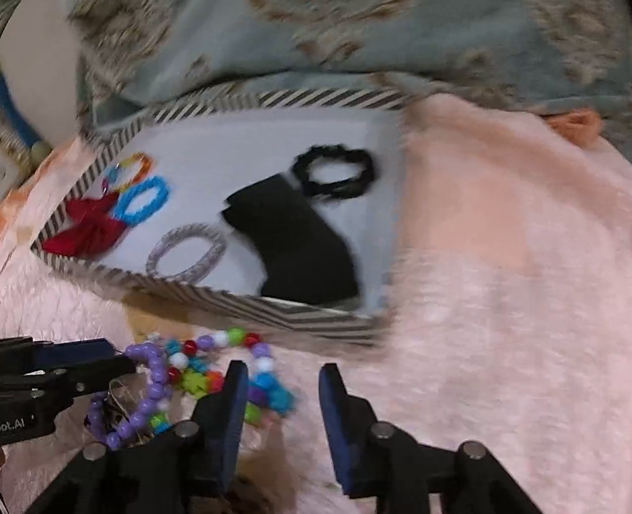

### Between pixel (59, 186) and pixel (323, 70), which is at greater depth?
pixel (59, 186)

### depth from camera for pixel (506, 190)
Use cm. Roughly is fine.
21 centimeters

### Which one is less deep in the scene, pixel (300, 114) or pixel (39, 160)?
pixel (300, 114)

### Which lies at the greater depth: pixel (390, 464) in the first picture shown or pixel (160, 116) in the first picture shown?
pixel (160, 116) in the first picture shown

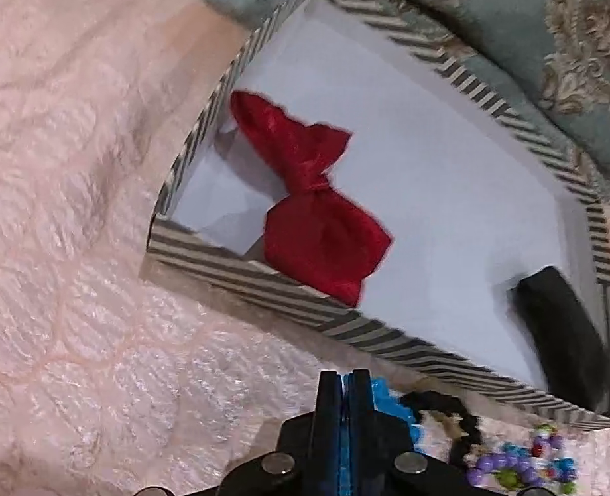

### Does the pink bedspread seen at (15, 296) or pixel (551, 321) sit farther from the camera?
pixel (551, 321)

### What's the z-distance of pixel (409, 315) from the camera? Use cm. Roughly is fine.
20 centimeters

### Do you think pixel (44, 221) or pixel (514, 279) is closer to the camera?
pixel (44, 221)

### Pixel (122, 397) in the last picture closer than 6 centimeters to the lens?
no

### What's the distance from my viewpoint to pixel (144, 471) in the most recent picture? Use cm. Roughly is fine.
12 centimeters

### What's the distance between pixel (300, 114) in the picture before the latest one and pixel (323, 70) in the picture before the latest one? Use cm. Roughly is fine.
7 centimeters

